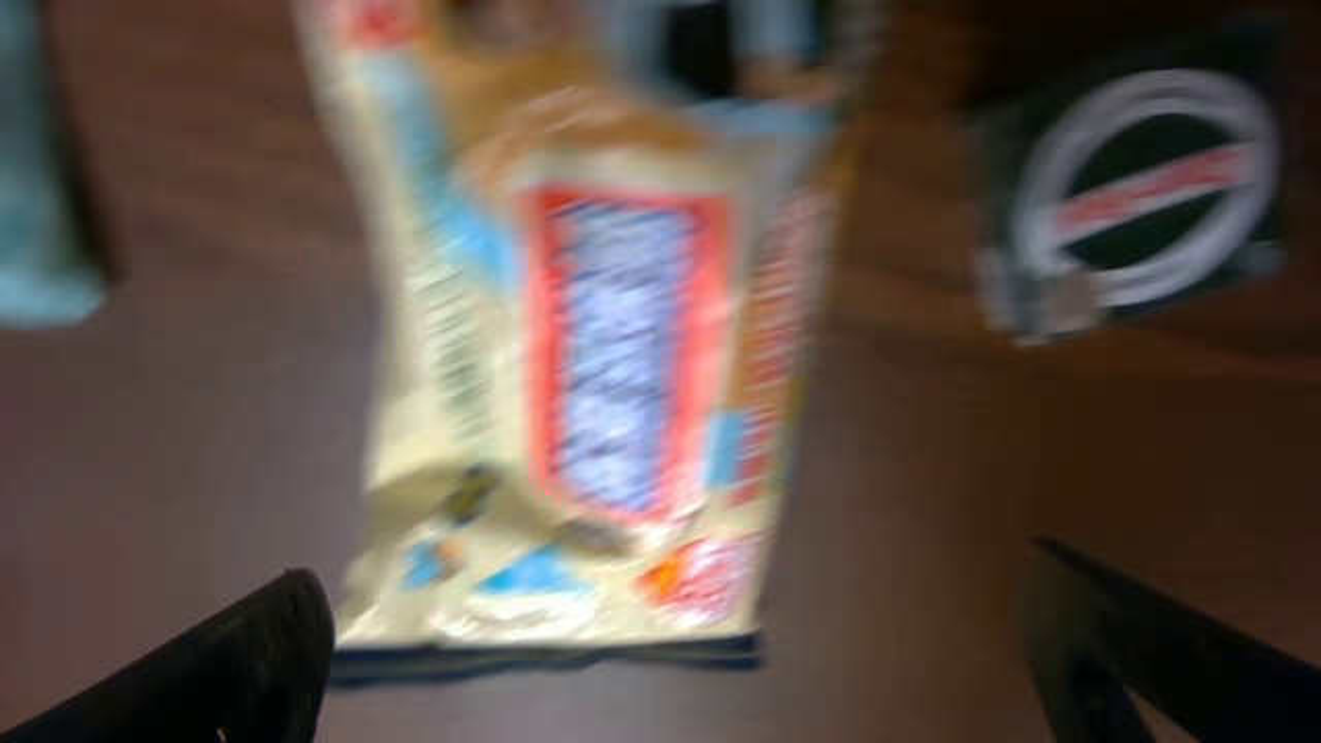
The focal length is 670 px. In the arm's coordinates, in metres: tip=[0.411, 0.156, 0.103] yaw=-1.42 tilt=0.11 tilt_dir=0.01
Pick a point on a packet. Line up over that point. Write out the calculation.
Packet: at (599, 147)
Where the gripper would land: (651, 410)
Offset right in the image ≈ -0.011 m
Offset up in the image ≈ 0.062 m
Image right, in the arm's axes = (cos(yaw), sin(yaw)) = (cos(-1.42), sin(-1.42)) = (0.150, -0.989)
Image up, in the arm's axes = (-sin(yaw), cos(yaw)) = (0.989, 0.150)
Move = offset right * image right + offset up * image up = -0.011 * (0.150, -0.989) + 0.062 * (0.989, 0.150) = (0.060, 0.020) m
Goal = tip + move = (0.411, 0.156) + (0.060, 0.020) = (0.471, 0.176) m
Length of the move = sqrt(0.060^2 + 0.020^2) = 0.063 m
Lined up before moving (within 0.02 m)? 0.063 >= 0.02, so no
